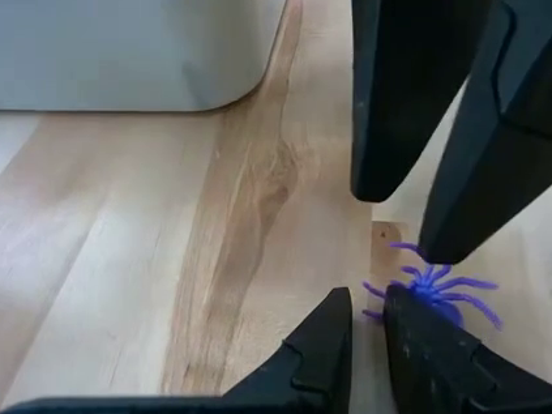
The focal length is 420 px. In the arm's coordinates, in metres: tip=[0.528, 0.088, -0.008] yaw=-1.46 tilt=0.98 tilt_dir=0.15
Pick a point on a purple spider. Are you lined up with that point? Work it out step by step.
Purple spider: pixel (437, 291)
Going straight down, the gripper lands at: (370, 312)
Offset right in the picture ≈ 0.018 m
Offset up in the picture ≈ 0.006 m
Picture right, in the arm's axes = (cos(yaw), sin(yaw)) = (cos(-1.46), sin(-1.46)) = (0.111, -0.994)
Picture up, in the arm's axes = (-sin(yaw), cos(yaw)) = (0.994, 0.111)
Move = offset right * picture right + offset up * picture up = 0.018 * (0.111, -0.994) + 0.006 * (0.994, 0.111) = (0.008, -0.017) m
Target = tip + move = (0.528, 0.088) + (0.008, -0.017) = (0.536, 0.071) m
Distance to move = sqrt(0.008^2 + (-0.017)^2) = 0.019 m
Lined up (within 0.02 m)? 0.019 < 0.02, so yes
